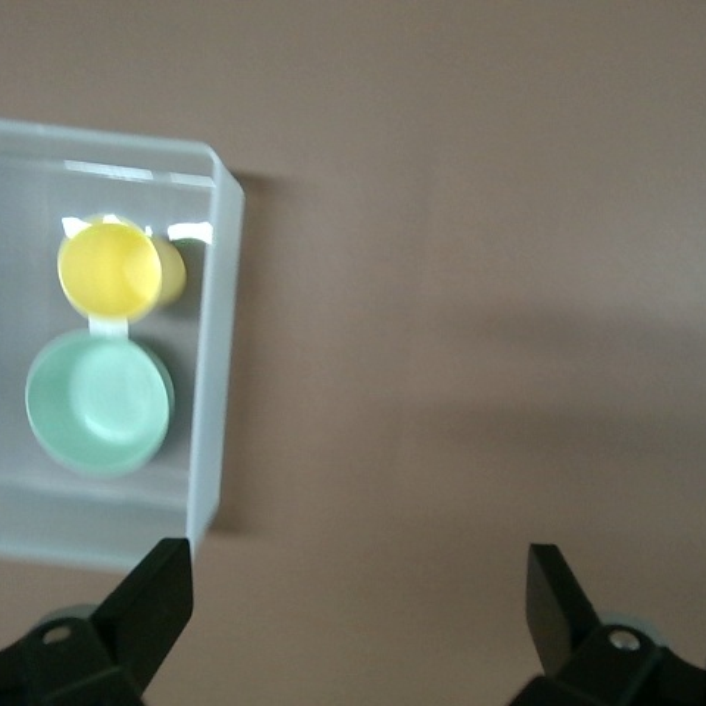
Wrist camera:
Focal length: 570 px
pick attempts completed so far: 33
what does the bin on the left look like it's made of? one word Plastic
Moving forward 0.53 meters along where it's aimed, does the hand stay short of the mint-green bowl at (99,400)? Reply YES or NO. NO
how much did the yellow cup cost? I can't tell its price from a photo.
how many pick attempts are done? 33 pick attempts have been completed so far.
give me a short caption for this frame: Yellow cup and mint-green bowl in a bin
I need the distance from the fingertips to the yellow cup at (115,272). 0.406 meters
